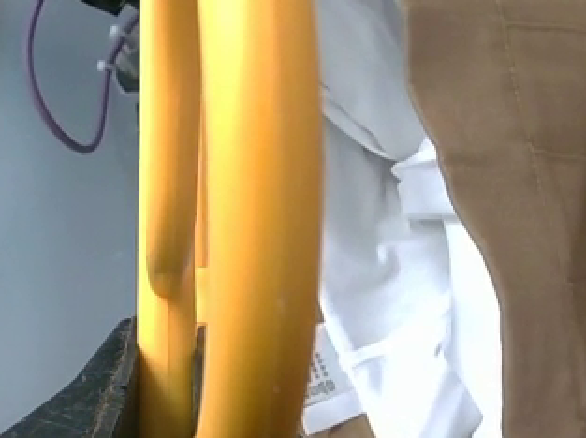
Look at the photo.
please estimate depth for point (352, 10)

Around 0.296 m.

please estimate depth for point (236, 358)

Around 0.056 m.

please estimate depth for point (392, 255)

Around 0.335 m.

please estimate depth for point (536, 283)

Around 0.182 m.

